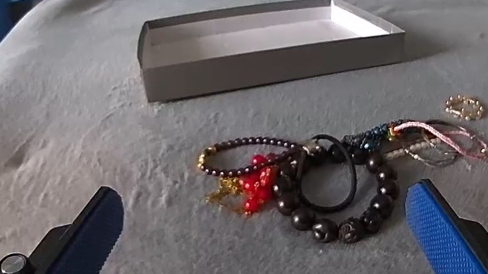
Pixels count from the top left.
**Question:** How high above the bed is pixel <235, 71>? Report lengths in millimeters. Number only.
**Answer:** 21

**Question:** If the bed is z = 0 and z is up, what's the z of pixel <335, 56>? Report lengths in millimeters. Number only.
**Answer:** 20

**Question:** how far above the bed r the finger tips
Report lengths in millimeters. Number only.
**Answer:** 66

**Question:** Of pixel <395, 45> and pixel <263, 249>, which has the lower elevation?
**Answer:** pixel <263, 249>

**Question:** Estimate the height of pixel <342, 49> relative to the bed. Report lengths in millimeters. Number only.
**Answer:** 27

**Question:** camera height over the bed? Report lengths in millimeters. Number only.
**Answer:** 157

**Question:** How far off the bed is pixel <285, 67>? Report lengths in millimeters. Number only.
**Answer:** 16

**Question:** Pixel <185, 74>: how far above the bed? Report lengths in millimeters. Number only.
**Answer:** 25

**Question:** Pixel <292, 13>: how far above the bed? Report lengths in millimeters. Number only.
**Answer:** 16

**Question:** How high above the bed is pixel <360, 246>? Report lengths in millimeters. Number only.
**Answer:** 0

